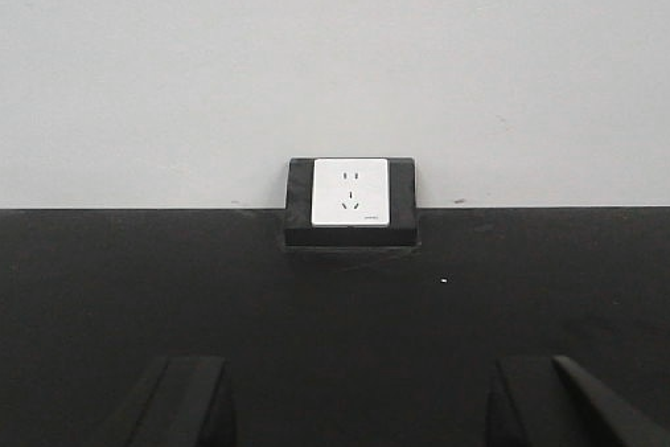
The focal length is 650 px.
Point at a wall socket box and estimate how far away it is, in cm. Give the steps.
Location: (345, 201)
Edge pixels: (286, 202), (415, 202)
Apparent size = 415 - 286 = 129 px
Real size ≈ 14.6 cm
Distance = focal length × real size / apparent size = 650 × 14.6 / 129 = 73.6 cm
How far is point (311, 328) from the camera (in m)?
0.61
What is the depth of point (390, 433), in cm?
50.1
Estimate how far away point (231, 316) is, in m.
0.62
